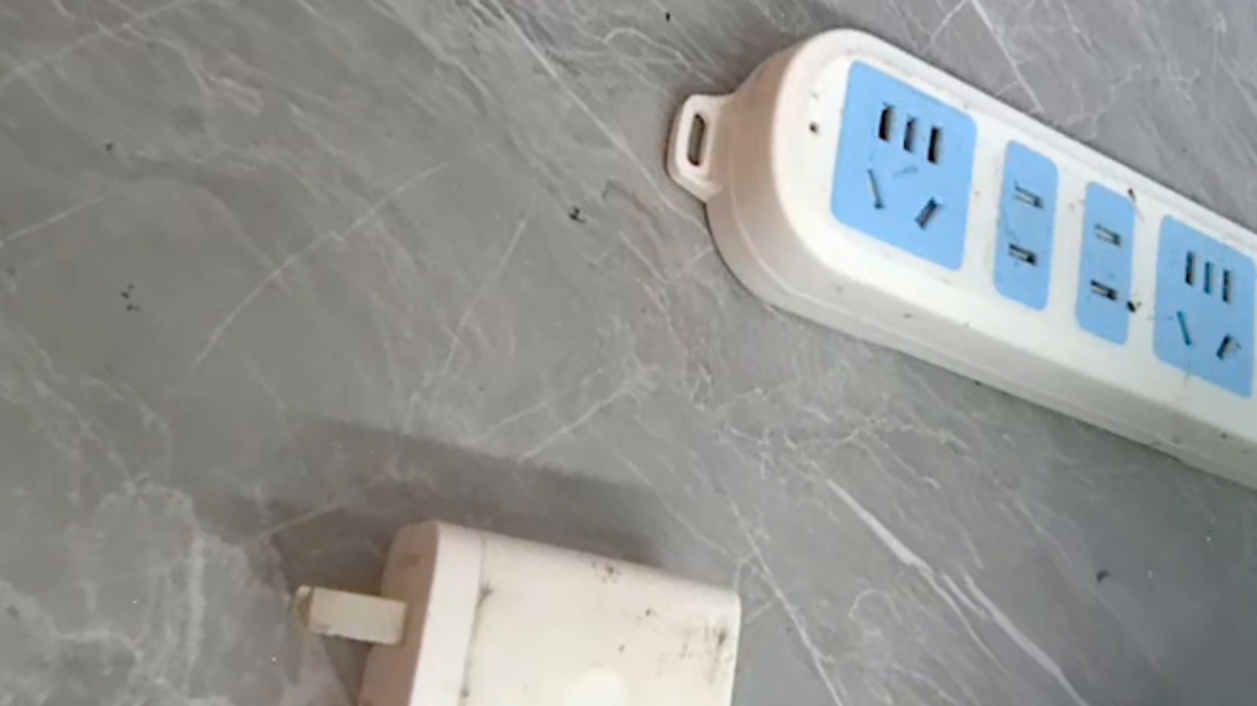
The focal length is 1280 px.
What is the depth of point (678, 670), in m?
0.215
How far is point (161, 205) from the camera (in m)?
0.215
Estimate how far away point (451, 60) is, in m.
0.247
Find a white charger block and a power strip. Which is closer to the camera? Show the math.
White charger block: pixel (544, 678), depth ≈ 20.3 cm
Power strip: pixel (899, 208), depth ≈ 26.0 cm
Depths: 20.3 < 26.0
Closer: white charger block
